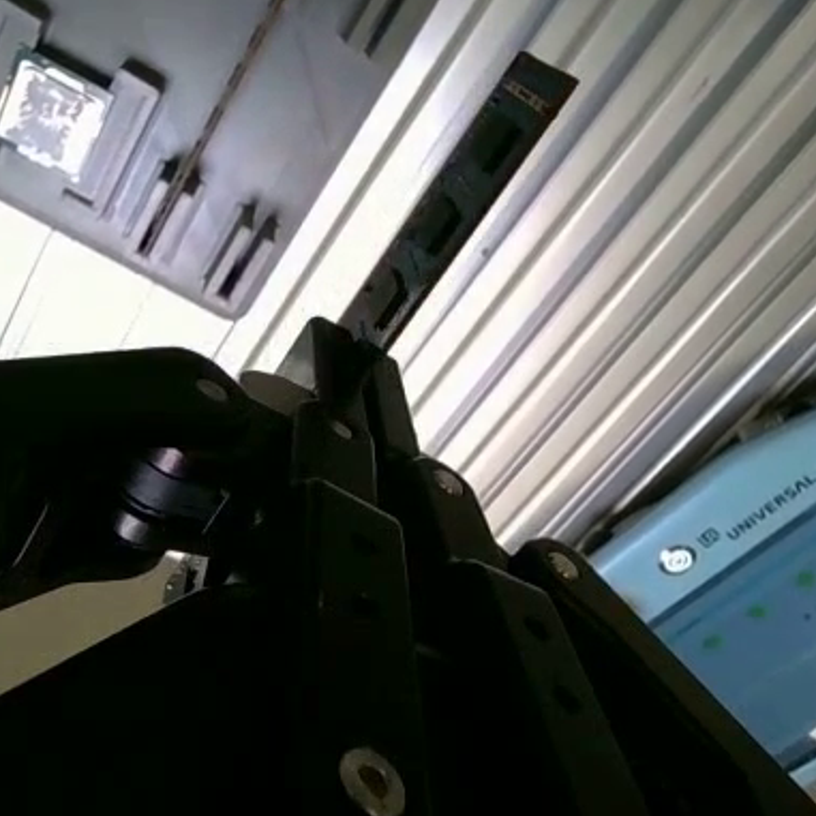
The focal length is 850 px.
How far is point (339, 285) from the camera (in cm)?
36.8
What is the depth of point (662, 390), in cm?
39.4
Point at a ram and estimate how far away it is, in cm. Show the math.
Location: (461, 198)
Opposite edges: (361, 331), (550, 66)
Size in the image = sqrt((550 - 361)**2 + (331 - 66)**2) = 325 px
Real size ~ 5.4 cm
Depth = focal length * real size / size in the image = 850 * 5.4 / 325 = 14.1 cm
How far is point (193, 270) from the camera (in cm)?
35.8
